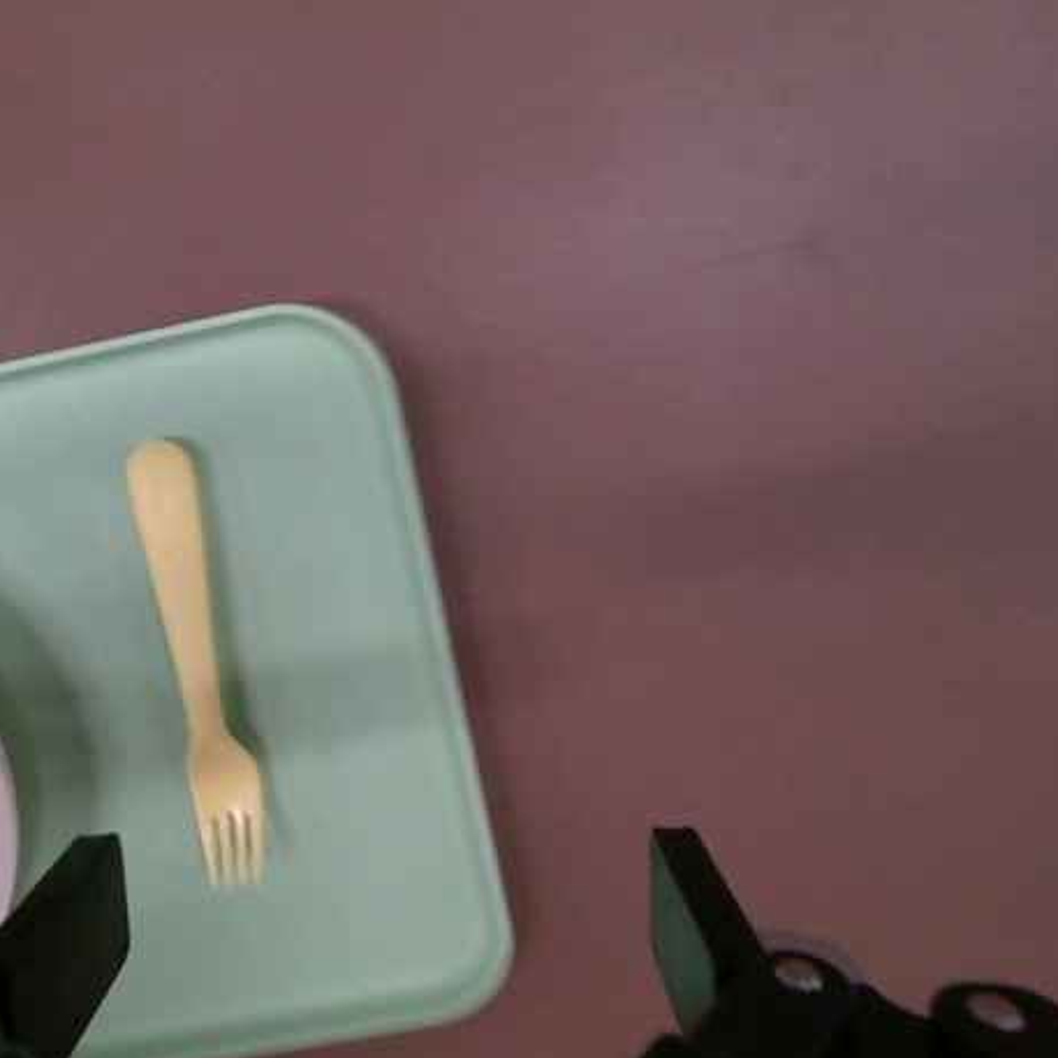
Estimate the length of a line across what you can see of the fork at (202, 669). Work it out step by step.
Actual span ≈ 16.5 cm
Edge pixels: (155, 440), (247, 885)
Span in pixels = √((247 − 155)² + (885 − 440)²) = 454 px
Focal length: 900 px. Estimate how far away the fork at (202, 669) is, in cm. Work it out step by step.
Depth = focal length × actual span ÷ span in pixels = 900 × 16.5 ÷ 454 = 32.7 cm
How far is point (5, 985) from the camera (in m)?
0.112
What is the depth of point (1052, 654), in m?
0.311
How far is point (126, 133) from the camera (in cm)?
27.7
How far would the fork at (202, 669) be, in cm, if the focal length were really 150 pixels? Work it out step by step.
Depth = focal length × actual span ÷ span in pixels = 150 × 16.5 ÷ 454 = 5.5 cm
